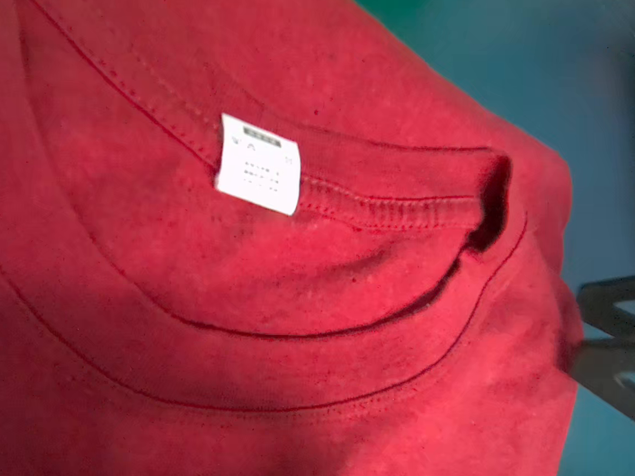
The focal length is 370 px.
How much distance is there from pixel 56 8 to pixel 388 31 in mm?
103

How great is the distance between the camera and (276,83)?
0.372 ft

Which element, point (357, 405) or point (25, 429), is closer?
point (25, 429)

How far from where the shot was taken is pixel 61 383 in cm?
7.2

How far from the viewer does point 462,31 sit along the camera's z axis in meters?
0.174

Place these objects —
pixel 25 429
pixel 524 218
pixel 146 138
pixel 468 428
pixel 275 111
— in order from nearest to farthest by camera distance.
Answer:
pixel 25 429 < pixel 146 138 < pixel 275 111 < pixel 468 428 < pixel 524 218

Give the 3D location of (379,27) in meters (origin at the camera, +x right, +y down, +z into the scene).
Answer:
(0.019, -0.065, 0.140)

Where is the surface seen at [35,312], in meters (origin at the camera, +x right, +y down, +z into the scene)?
(-0.061, 0.015, 0.071)

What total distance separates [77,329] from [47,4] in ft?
0.228

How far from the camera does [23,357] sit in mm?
68

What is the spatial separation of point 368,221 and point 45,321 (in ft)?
0.303

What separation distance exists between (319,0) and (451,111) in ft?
0.194

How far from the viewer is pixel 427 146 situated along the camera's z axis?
0.142 metres

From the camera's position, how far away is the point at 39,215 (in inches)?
2.90

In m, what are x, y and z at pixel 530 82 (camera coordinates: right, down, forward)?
(0.094, -0.065, 0.200)

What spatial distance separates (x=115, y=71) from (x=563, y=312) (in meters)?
0.194

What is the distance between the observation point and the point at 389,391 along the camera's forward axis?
0.399 feet

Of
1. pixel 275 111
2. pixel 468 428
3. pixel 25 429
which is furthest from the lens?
pixel 468 428

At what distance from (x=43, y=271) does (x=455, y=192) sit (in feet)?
0.439

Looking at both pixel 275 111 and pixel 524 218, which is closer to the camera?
pixel 275 111

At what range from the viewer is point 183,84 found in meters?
0.096

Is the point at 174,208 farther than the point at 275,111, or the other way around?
the point at 275,111

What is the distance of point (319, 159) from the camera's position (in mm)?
117
